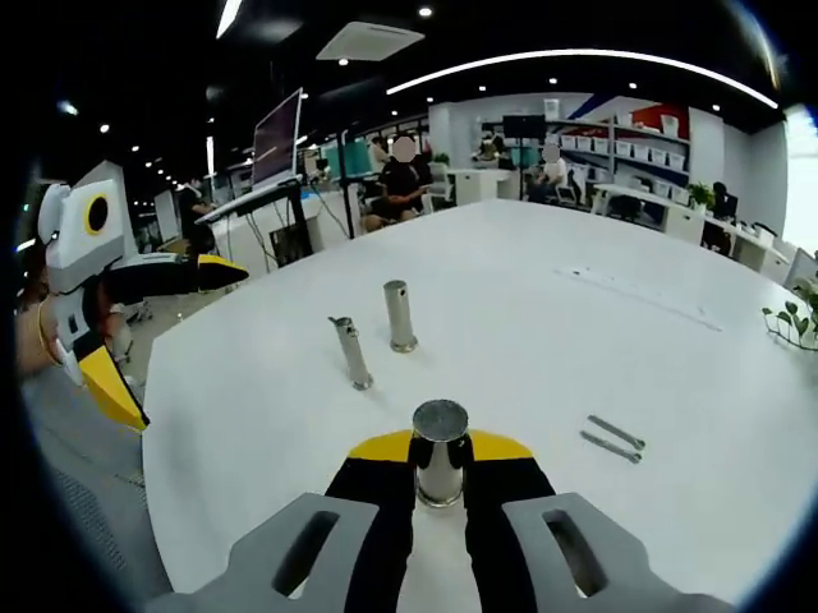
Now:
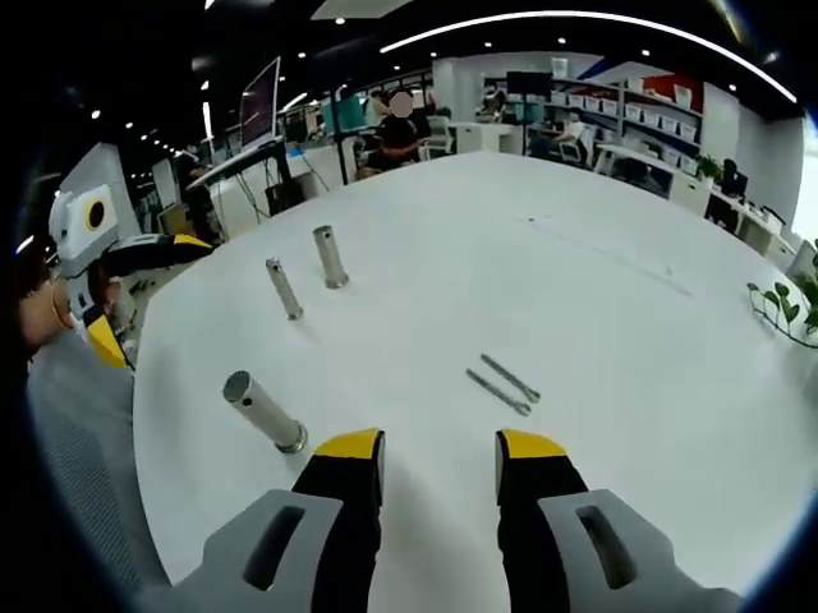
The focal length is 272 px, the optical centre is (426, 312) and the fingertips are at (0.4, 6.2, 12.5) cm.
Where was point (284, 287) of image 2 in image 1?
[354, 352]
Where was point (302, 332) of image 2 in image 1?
[377, 406]
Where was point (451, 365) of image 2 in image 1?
[561, 428]
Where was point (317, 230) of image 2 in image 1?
[388, 285]
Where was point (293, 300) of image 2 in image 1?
[362, 367]
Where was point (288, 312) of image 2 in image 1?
[353, 380]
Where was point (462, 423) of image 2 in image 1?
[585, 480]
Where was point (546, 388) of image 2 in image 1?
[647, 436]
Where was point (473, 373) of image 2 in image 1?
[587, 434]
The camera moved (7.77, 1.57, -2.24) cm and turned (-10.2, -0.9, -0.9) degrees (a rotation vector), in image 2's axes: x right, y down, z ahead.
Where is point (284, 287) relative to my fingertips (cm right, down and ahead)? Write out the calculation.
Same point in image 1: (354, 352)
Lens distortion: too large to triangulate
Depth by eye ≈ 21.9 cm
Right of the camera ≈ -12.7 cm
Down from the camera ≈ -2.2 cm
Offset = (right, down, depth) - fingertips = (-12.7, -2.2, 21.9) - (0.4, 6.2, 12.5) = (-13.1, -8.4, 9.4) cm
Between the fingers? no
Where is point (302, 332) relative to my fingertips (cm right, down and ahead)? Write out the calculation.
Same point in image 1: (377, 406)
Lens distortion: too large to triangulate
Depth by eye ≈ 22.7 cm
Right of the camera ≈ -11.2 cm
Down from the camera ≈ 1.9 cm
Offset = (right, down, depth) - fingertips = (-11.2, 1.9, 22.7) - (0.4, 6.2, 12.5) = (-11.6, -4.3, 10.2) cm
Between the fingers? no
